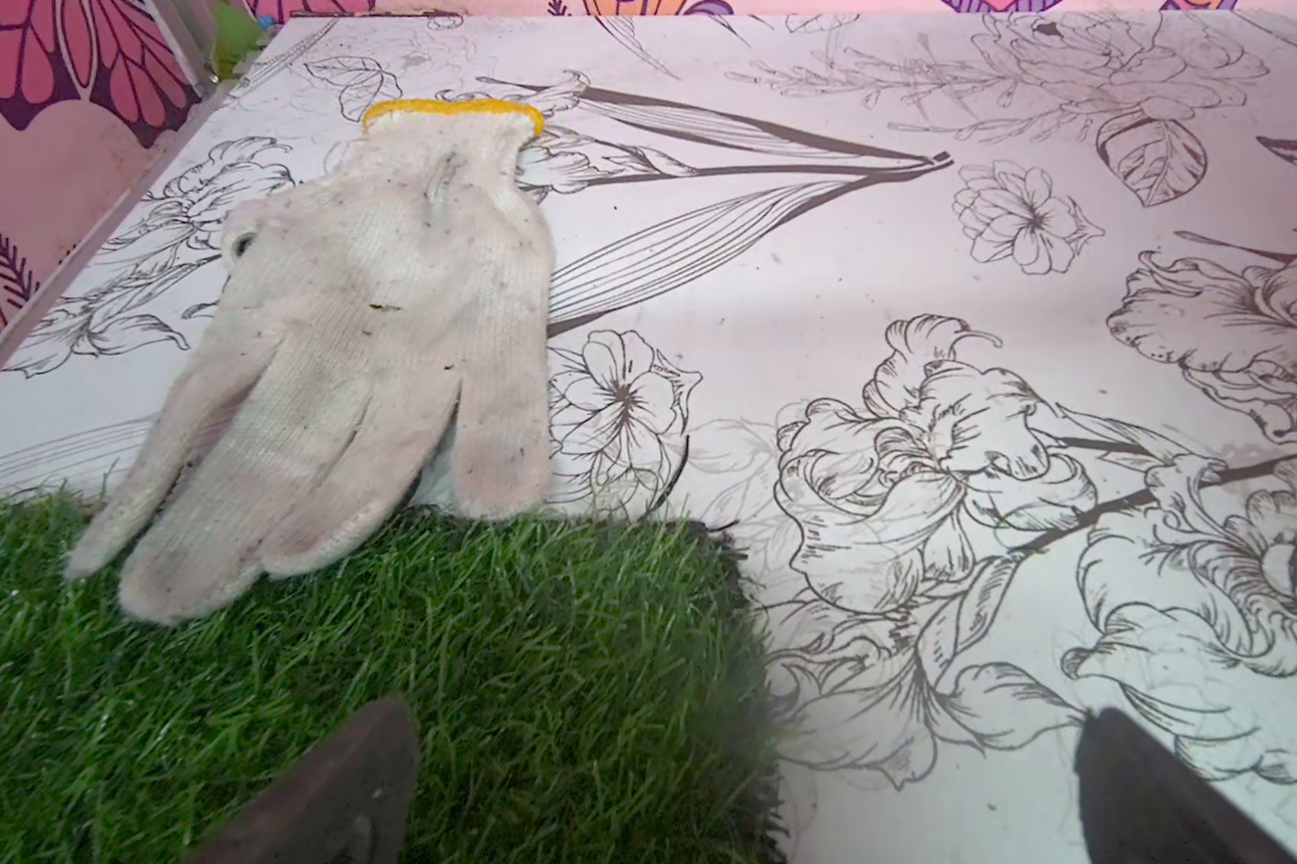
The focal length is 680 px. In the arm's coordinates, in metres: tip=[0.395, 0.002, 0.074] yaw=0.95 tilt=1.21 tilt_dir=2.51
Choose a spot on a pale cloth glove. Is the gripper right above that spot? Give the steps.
Pale cloth glove: at (386, 301)
Where the gripper would land: (745, 831)
Offset right in the picture ≈ -0.123 m
Offset up in the picture ≈ 0.146 m
Picture right, in the arm's axes = (cos(yaw), sin(yaw)) = (cos(0.95), sin(0.95)) = (0.582, 0.813)
Picture up, in the arm's axes = (-sin(yaw), cos(yaw)) = (-0.813, 0.582)
Move = offset right × picture right + offset up × picture up = -0.123 × (0.582, 0.813) + 0.146 × (-0.813, 0.582) = (-0.190, -0.015) m
Target = tip + move = (0.395, 0.002) + (-0.190, -0.015) = (0.205, -0.013) m
Length of the move = √((-0.190)² + (-0.015)²) = 0.191 m
Lined up (within 0.02 m)? 0.191 ≥ 0.02, so no
